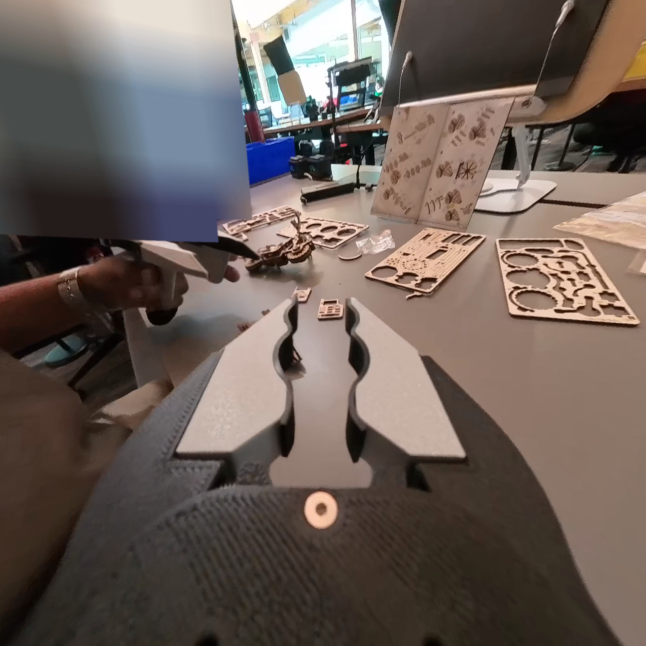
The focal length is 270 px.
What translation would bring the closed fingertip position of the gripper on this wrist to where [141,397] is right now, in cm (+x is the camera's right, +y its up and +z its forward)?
(-25.2, -11.7, 22.3)

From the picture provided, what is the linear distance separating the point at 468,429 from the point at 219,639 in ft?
0.204

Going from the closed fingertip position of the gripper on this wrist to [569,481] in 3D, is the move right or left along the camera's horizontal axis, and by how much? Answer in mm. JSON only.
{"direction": "right", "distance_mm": 139}

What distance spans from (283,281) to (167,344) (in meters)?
0.166

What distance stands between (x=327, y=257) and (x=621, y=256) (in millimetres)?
344

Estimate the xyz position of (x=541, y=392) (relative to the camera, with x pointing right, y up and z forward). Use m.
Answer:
(0.157, -0.050, 0.195)

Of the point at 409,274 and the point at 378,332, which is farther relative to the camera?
the point at 409,274

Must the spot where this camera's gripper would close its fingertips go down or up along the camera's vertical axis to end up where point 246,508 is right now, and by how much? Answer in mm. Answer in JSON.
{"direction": "down", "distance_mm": 49}

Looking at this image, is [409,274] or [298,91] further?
[298,91]

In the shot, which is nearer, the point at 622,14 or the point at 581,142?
the point at 622,14

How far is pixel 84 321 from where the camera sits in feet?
1.031

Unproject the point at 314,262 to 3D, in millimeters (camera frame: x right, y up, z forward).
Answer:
(-14, 92, 416)

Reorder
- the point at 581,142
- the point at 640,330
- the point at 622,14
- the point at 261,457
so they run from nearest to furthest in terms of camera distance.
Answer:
the point at 261,457
the point at 640,330
the point at 622,14
the point at 581,142

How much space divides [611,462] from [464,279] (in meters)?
0.208

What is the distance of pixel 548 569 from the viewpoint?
0.046m

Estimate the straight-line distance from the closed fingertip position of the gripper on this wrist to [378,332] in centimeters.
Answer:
5.6

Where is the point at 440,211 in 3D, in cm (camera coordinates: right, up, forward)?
(18.5, 17.6, 42.8)

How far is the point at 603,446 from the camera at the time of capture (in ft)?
0.532

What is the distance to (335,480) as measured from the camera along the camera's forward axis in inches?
6.85

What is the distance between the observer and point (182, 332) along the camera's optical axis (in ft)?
1.088

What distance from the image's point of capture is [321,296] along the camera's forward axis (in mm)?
342

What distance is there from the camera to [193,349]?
302mm

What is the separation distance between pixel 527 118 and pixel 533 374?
0.347 metres

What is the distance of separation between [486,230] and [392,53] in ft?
1.174

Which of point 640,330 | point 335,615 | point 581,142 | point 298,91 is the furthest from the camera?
point 298,91

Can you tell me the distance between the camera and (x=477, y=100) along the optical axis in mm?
369

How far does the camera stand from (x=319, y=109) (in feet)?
7.966
